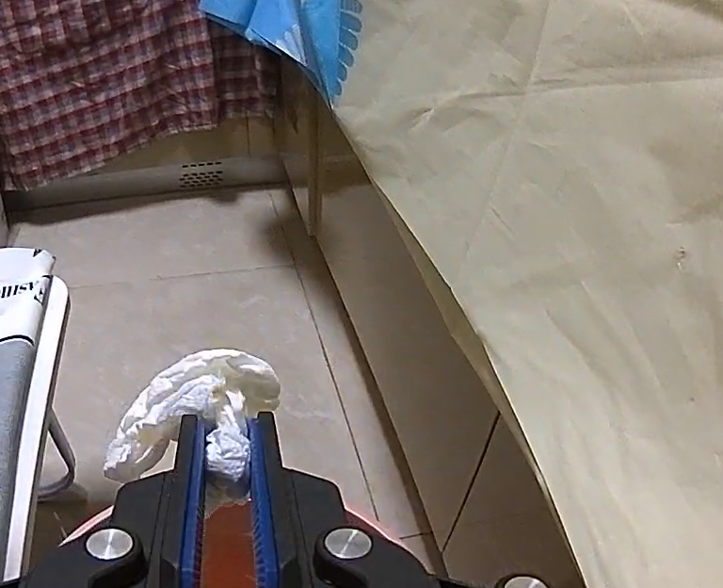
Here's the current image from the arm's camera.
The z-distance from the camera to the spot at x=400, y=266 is 574 mm.
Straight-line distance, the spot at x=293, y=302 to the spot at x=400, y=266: 445 mm.
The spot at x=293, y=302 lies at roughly 989 mm from the camera.
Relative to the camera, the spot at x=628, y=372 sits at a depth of 169 mm.
